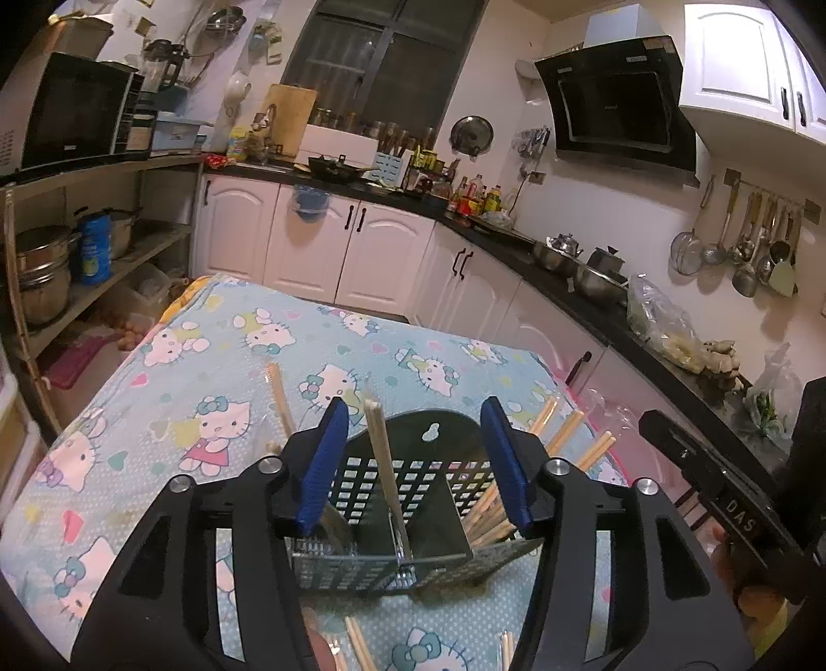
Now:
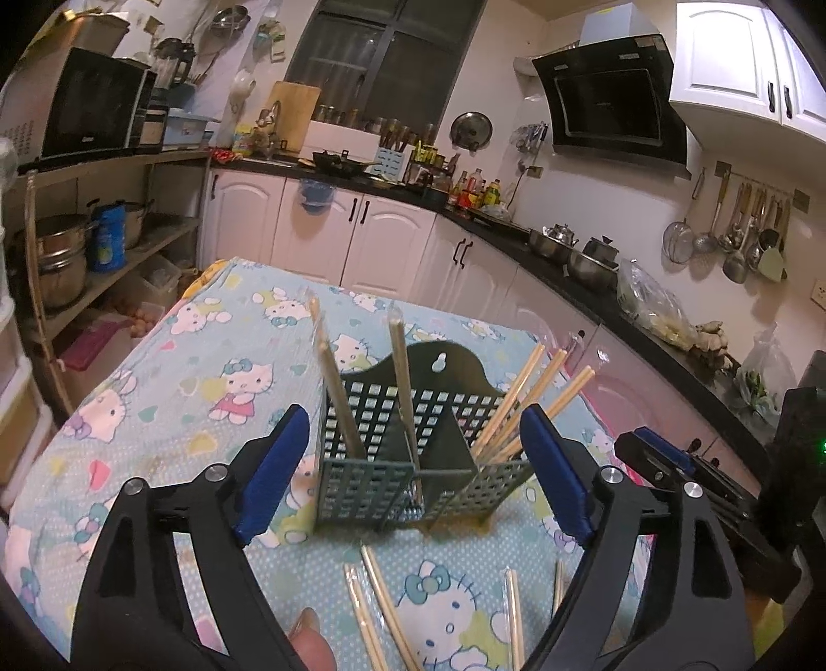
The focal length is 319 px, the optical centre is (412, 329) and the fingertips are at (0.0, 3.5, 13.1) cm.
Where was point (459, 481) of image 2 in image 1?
[451, 563]
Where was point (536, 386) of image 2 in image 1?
[558, 436]
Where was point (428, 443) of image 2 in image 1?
[418, 508]
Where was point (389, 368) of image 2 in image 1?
[368, 446]
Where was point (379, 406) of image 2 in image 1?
[360, 477]
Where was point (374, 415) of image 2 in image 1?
[355, 485]
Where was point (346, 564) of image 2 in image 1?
[328, 635]
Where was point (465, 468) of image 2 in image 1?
[457, 553]
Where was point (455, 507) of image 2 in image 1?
[447, 576]
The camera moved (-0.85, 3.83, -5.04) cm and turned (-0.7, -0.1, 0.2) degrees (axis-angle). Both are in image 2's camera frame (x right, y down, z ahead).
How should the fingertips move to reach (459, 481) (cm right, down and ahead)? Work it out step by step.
In image 1: (451, 563)
Lens distortion: too large to triangulate
Depth by eye: about 22.3 cm
Right of the camera: about 3.6 cm
Down from the camera: about 11.7 cm
From the fingertips = (right, down, depth) - fingertips = (3.6, 11.7, 22.3) - (0.0, 3.5, 13.1) = (3.6, 8.2, 9.2) cm
Between the fingers? no
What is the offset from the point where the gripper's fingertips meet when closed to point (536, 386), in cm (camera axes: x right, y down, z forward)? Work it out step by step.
In image 1: (558, 436)
Lens distortion: too large to triangulate
Depth by eye: about 26.1 cm
Right of the camera: about 10.8 cm
Down from the camera: about 5.0 cm
From the fingertips = (right, down, depth) - fingertips = (10.8, 5.0, 26.1) - (0.0, 3.5, 13.1) = (10.8, 1.5, 13.0) cm
Between the fingers? no
